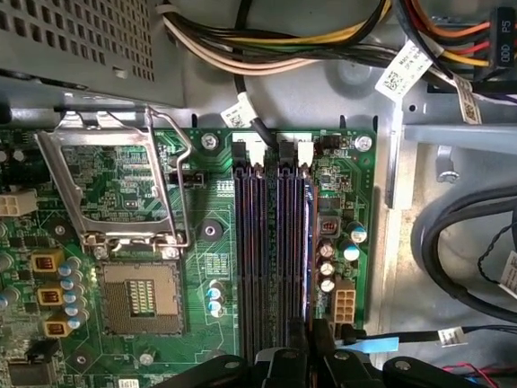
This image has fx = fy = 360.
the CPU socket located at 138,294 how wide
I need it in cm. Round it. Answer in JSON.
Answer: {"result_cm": 4}
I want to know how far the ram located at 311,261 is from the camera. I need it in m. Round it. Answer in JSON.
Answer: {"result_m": 0.17}
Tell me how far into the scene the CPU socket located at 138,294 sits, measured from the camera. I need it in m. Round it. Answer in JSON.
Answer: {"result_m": 0.18}
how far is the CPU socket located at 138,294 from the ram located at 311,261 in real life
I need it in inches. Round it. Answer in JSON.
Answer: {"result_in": 4}
